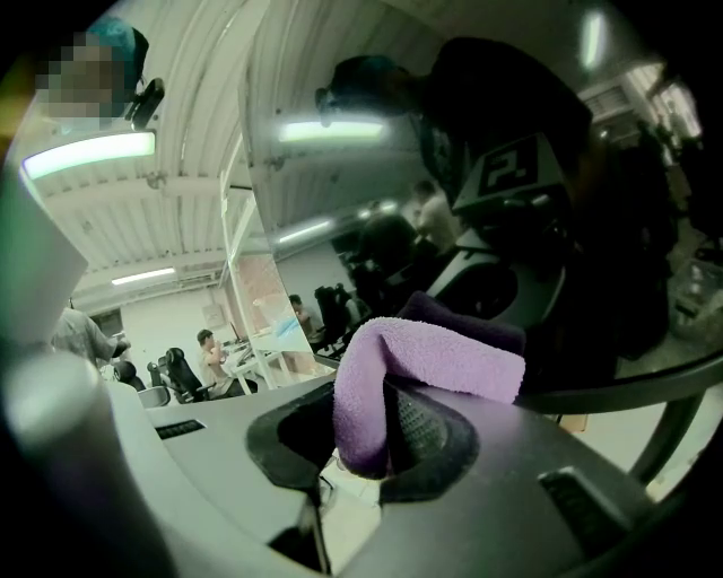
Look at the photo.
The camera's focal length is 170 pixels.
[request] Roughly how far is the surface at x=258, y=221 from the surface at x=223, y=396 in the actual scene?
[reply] 2395 mm
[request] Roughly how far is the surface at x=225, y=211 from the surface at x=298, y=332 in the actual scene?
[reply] 859 mm
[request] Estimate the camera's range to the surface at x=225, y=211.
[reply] 720 mm
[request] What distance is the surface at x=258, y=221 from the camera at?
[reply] 531 mm
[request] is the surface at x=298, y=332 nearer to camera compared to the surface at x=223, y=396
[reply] yes
